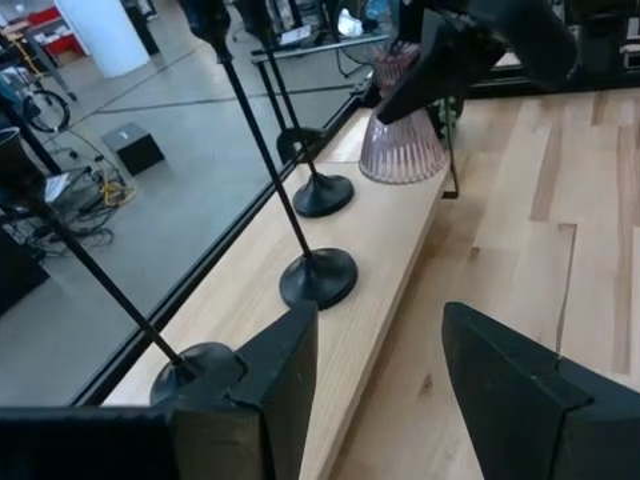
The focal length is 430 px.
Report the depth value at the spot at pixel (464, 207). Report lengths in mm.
~459 millimeters
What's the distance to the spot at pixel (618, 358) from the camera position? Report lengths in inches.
~11.2 inches
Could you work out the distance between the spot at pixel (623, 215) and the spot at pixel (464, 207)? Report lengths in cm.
~14.6 centimeters
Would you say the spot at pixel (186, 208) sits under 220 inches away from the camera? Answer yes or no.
Yes
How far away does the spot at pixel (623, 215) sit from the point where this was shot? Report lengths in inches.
~14.9 inches
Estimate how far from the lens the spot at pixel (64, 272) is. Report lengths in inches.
~95.7 inches
